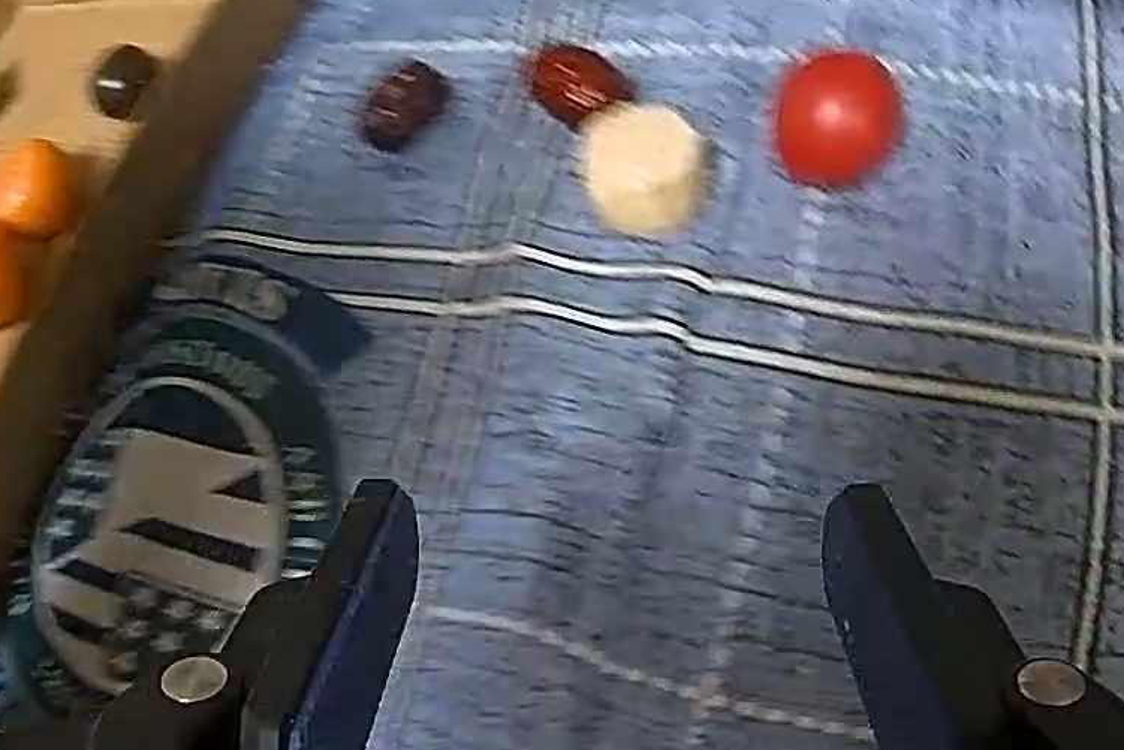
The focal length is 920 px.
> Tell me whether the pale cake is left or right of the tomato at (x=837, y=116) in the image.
left
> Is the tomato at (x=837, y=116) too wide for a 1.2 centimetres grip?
yes
